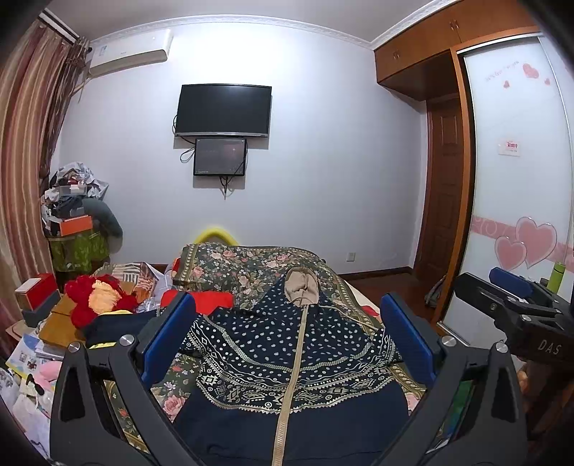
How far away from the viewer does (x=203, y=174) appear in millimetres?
1535

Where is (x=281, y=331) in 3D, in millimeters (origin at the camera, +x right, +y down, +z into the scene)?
(-16, 272, 558)

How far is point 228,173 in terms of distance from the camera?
62.03 inches

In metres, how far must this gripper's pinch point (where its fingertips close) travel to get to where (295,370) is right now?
0.380

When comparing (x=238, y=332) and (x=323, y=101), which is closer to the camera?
(x=238, y=332)

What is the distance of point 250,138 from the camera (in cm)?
162.0

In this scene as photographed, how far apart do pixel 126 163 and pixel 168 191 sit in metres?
0.469

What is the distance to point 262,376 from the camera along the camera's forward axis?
377 mm

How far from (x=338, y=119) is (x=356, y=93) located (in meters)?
0.385

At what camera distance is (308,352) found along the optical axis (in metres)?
0.484

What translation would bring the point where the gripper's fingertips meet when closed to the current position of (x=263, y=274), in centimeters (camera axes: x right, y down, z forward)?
(-10.2, 15.0, 80.8)

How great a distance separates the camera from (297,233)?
6.251ft

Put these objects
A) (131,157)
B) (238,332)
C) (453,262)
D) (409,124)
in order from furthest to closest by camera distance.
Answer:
1. (409,124)
2. (131,157)
3. (453,262)
4. (238,332)

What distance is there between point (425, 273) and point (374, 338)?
6.556 feet

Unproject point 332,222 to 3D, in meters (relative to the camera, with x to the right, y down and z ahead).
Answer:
(0.402, -0.076, 1.963)

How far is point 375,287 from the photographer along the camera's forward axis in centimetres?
201.2

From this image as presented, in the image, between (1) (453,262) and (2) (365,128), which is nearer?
(1) (453,262)

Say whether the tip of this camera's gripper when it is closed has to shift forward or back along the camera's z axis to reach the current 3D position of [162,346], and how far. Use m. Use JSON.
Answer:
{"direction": "back", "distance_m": 0.055}

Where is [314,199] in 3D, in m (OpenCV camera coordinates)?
(0.234, -0.272, 1.869)

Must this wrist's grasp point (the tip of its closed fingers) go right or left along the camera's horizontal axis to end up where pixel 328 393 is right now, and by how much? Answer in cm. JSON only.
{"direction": "right", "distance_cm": 7.1}

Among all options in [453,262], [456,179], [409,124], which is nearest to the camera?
[453,262]

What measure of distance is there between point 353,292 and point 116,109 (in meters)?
2.223

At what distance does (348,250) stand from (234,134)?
4.801ft

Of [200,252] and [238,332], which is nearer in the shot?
[238,332]

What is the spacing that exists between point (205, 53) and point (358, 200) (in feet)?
6.394

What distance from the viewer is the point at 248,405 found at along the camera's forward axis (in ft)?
0.914

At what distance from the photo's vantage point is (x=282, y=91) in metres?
1.579
